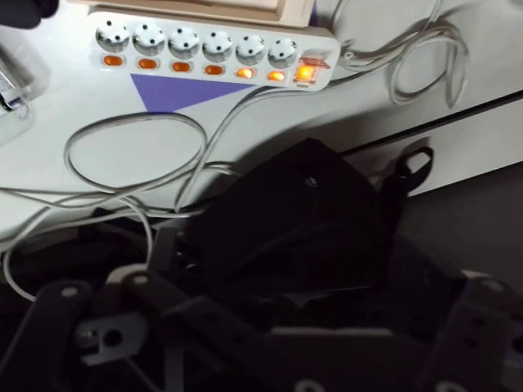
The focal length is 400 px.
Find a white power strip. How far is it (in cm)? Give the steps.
Pixel: (147, 44)
Endpoints: (93, 39), (337, 61)
Size in pixels = √((337 − 93)² + (61 − 39)²) = 245 px
Actual size ≈ 30.6 cm
Distance = focal length × actual size / size in pixels = 400 × 30.6 / 245 = 50.0 cm
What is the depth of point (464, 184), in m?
0.767
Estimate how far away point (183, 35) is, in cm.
49.2
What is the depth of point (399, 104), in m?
0.627
